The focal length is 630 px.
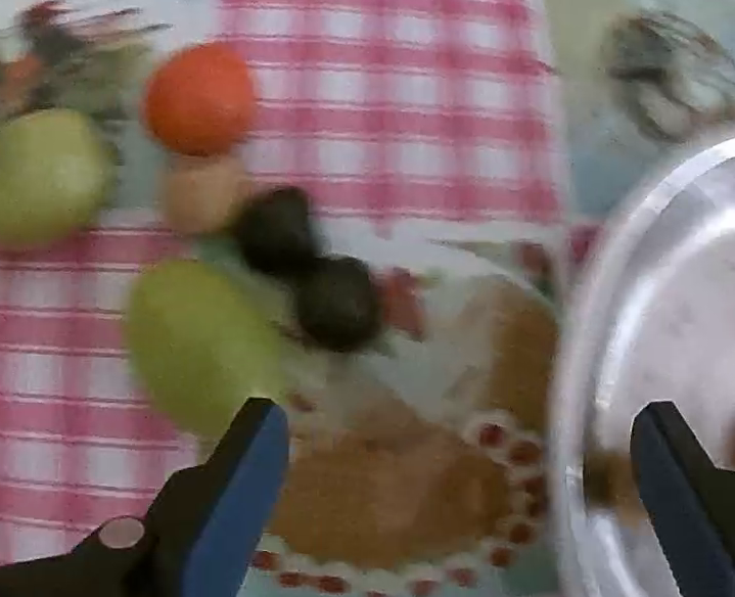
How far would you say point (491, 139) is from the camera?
20.6 centimetres

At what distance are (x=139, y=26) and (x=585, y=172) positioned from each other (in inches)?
6.68

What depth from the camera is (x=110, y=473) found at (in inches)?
6.71

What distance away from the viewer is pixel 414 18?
21.3cm

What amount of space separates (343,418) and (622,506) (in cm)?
9.2

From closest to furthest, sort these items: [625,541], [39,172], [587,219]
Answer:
[39,172]
[625,541]
[587,219]

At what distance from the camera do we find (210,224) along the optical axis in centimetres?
17.4

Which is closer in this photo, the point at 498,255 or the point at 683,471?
the point at 683,471

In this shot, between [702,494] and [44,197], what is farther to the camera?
[44,197]

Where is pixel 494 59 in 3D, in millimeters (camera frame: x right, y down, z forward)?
(45, -87, 213)

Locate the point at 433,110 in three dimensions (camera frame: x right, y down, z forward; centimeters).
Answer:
(2.2, -6.4, 20.6)

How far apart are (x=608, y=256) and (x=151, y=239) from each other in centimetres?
13.6

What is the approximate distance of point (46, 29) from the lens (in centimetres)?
19.8

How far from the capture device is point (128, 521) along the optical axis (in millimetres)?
81

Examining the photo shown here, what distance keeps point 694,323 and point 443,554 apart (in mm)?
116

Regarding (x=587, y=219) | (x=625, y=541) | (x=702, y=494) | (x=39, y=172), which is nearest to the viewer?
(x=702, y=494)

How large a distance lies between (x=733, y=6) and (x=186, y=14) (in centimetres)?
24.3

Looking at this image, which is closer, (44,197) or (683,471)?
(683,471)

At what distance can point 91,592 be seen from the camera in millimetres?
70

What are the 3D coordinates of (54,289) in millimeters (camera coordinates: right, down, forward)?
(-99, -1, 180)

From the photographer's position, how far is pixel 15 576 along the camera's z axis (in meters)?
0.072

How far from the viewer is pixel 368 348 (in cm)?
18.7

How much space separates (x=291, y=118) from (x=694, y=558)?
17.3 cm
